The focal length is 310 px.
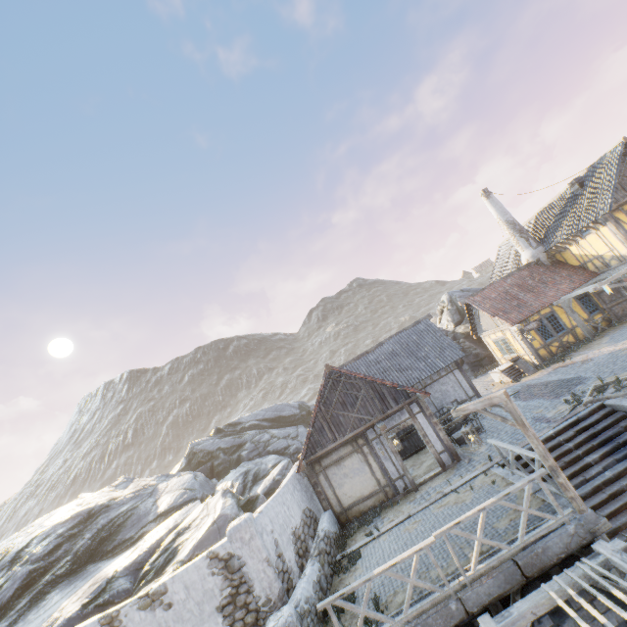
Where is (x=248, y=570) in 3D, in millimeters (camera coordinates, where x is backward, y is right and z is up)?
(-8172, -1698, -6703)

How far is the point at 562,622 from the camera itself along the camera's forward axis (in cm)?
652

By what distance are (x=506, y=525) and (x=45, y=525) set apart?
25237mm

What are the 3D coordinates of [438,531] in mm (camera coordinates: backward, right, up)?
(-7105, 2831, -4941)

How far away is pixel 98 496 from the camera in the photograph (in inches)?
859

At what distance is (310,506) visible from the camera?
12.3 meters

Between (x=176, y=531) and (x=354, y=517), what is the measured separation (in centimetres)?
798

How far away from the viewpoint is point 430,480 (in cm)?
1268

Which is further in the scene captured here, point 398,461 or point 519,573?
point 398,461

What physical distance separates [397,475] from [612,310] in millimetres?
17223

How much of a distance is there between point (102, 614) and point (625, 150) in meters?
30.7

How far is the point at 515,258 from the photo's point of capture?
84.7 ft

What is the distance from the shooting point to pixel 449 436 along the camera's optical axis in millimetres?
14523

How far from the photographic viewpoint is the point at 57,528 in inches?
717

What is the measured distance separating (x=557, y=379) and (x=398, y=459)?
9504mm

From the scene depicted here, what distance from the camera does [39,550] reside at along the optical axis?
53.5ft

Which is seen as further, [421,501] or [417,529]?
[421,501]

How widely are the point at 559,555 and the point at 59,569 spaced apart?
21173mm

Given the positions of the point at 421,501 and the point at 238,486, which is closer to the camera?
the point at 421,501

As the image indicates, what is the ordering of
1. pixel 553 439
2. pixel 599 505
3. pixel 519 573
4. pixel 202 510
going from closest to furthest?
pixel 519 573 → pixel 599 505 → pixel 553 439 → pixel 202 510

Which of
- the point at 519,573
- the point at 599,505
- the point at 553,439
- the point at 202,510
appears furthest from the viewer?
the point at 202,510

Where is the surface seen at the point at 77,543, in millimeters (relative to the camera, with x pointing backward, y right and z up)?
(-17141, -12882, -12561)

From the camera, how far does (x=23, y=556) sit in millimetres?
16531
